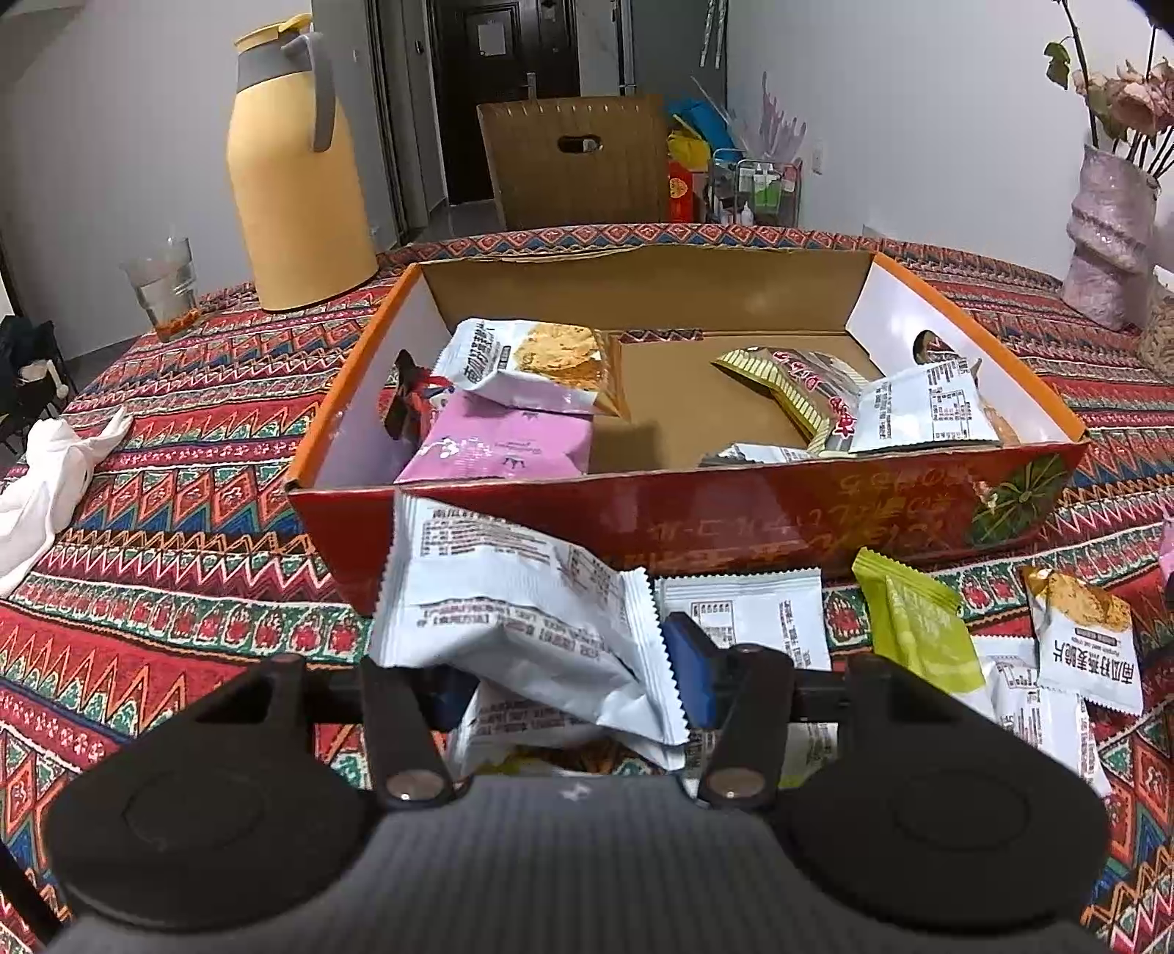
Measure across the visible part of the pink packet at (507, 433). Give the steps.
Physical span ≈ 6.4 cm
Opposite edges: (426, 436), (591, 431)
Apparent span = √((591 − 426)² + (436 − 431)²) = 165 px
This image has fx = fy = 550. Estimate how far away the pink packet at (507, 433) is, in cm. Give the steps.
Depth = focal length × physical span ÷ apparent span = 550 × 6.4 ÷ 165 = 21.3 cm
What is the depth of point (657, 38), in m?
2.08
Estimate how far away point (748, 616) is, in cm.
18.3
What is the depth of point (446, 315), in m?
0.35
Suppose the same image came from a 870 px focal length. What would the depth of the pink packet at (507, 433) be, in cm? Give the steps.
Depth = focal length × physical span ÷ apparent span = 870 × 6.4 ÷ 165 = 33.7 cm
